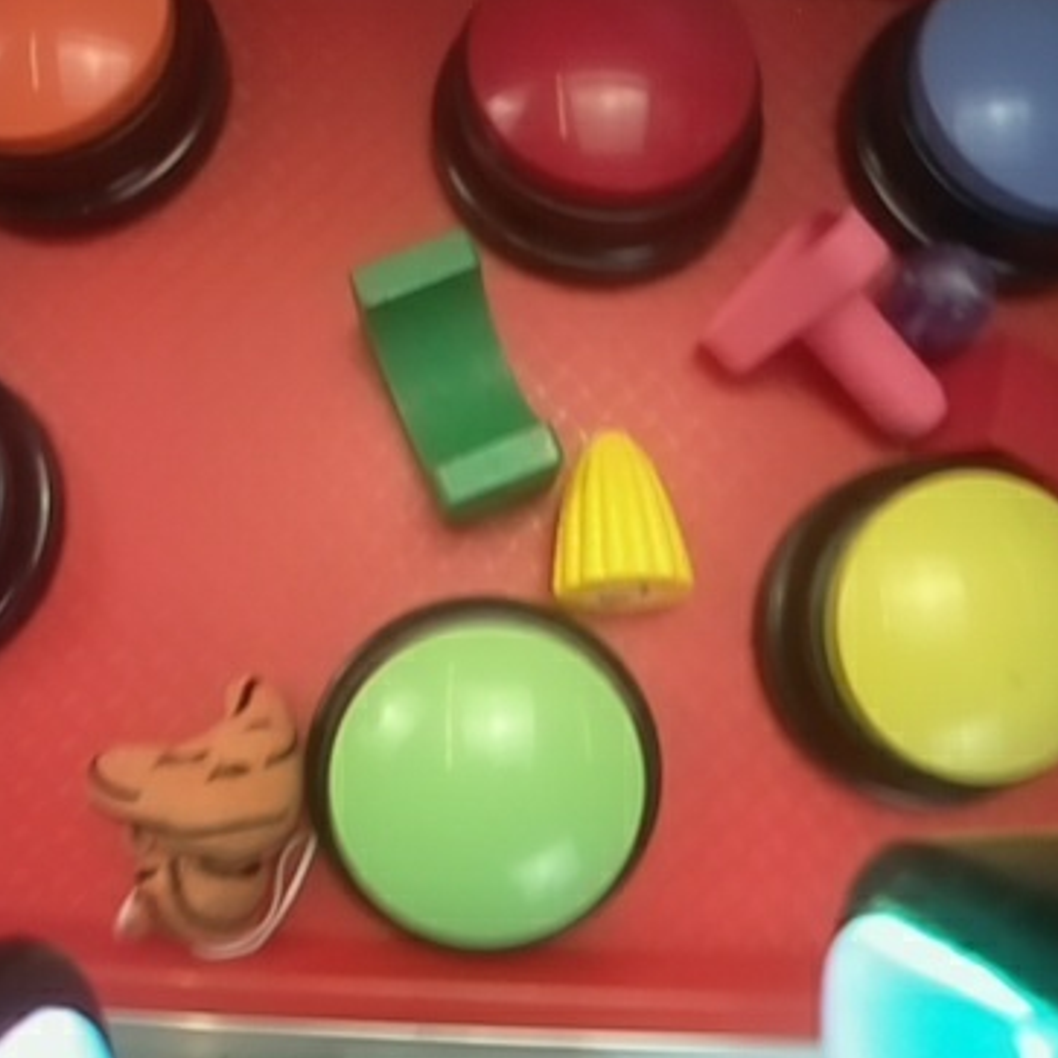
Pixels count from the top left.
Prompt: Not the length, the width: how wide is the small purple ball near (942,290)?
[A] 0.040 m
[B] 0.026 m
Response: B

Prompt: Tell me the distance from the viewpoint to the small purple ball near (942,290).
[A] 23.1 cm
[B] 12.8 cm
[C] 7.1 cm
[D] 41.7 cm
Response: A

